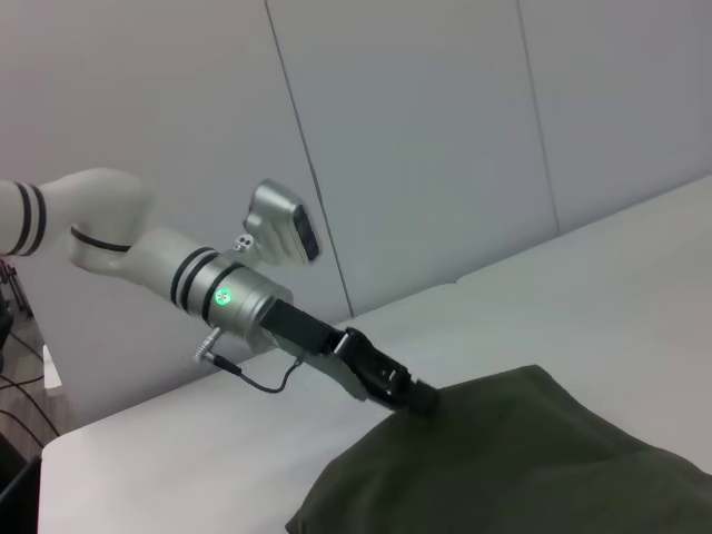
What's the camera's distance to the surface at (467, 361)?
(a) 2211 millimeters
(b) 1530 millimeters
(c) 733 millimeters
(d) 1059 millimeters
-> c
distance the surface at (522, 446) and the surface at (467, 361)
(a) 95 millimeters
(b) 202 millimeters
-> b
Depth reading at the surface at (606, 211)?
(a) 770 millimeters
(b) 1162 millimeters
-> b
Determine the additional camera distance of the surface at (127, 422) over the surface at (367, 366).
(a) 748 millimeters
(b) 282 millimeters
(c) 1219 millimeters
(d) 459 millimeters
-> b
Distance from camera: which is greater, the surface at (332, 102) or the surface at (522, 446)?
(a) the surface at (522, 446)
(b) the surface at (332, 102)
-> b
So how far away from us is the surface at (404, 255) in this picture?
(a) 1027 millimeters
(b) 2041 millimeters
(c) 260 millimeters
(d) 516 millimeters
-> a
